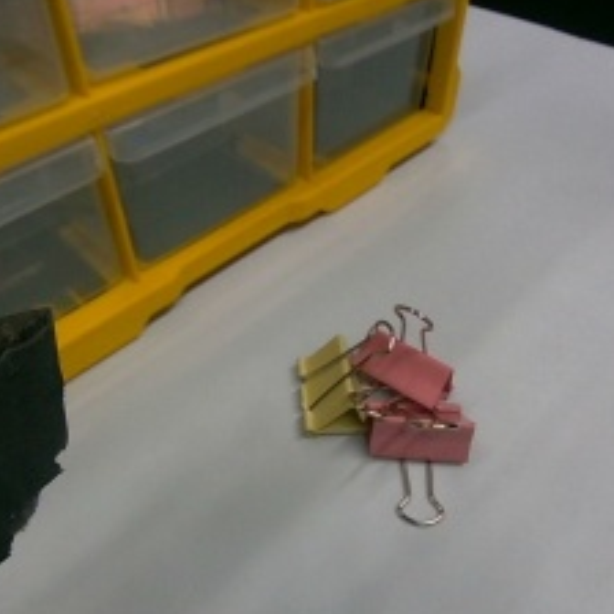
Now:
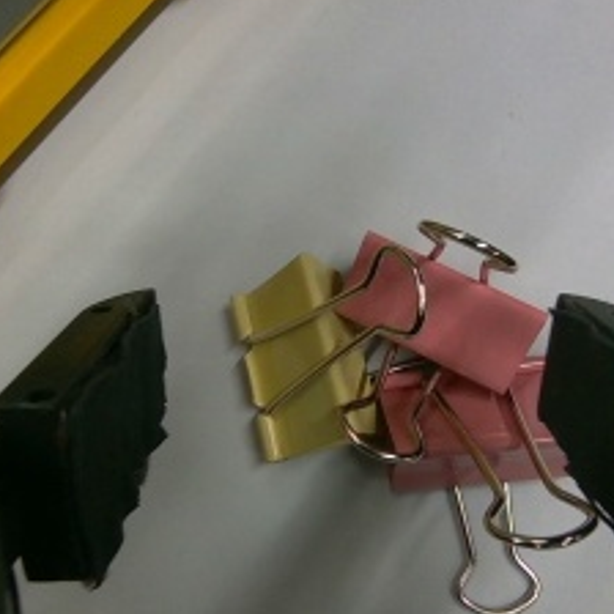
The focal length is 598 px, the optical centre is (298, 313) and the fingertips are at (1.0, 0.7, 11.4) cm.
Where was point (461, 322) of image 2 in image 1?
[412, 369]
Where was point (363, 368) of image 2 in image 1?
[362, 384]
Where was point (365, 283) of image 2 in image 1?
[368, 338]
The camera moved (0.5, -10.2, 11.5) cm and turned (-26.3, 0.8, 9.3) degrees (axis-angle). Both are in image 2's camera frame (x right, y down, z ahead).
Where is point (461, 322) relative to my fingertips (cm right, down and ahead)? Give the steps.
Same point in image 1: (412, 369)
Lens distortion: small
With the camera's turn undone = (412, 369) rotated by (26.3, -0.8, -9.3) degrees = (396, 65)
Parallax in y = 65 - 322 = -257 px
Pixels from centre = 65 - 313 = -248 px
Depth = (focal length * move down - pixels from centre * move ahead) / parallax = (598 * (-10.2) - (-248) * 11.5) / (-257) = (-6099.6 - (-2852)) / (-257) = -3247.6 / (-257) = 12.6 cm
Right of the camera = (x - centre x) * depth / focal length = (461 - 298) * 12.6 / 598 = 3.4 cm
Down from the camera = (y - centre y) * depth / focal length = (322 - 313) * 12.6 / 598 = 0.2 cm
From the fingertips = (right, down, depth) - fingertips = (3.4, 0.2, 12.6) - (1.0, 0.7, 11.4) = (2.4, -0.5, 1.2) cm
Between the fingers? maybe
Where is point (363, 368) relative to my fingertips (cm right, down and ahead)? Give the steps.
Same point in image 1: (362, 384)
Lens distortion: small
With the camera's turn undone = (362, 384) rotated by (26.3, -0.8, -9.3) degrees = (345, 91)
Parallax in y = 91 - 368 = -277 px
Pixels from centre = 91 - 313 = -222 px
Depth = (focal length * move down - pixels from centre * move ahead) / parallax = (598 * (-10.2) - (-222) * 11.5) / (-277) = (-6099.6 - (-2553)) / (-277) = -3546.6 / (-277) = 12.8 cm
Right of the camera = (x - centre x) * depth / focal length = (363 - 298) * 12.8 / 598 = 1.4 cm
Down from the camera = (y - centre y) * depth / focal length = (368 - 313) * 12.8 / 598 = 1.2 cm
From the fingertips = (right, down, depth) - fingertips = (1.4, 1.2, 12.8) - (1.0, 0.7, 11.4) = (0.4, 0.5, 1.4) cm
Between the fingers? maybe
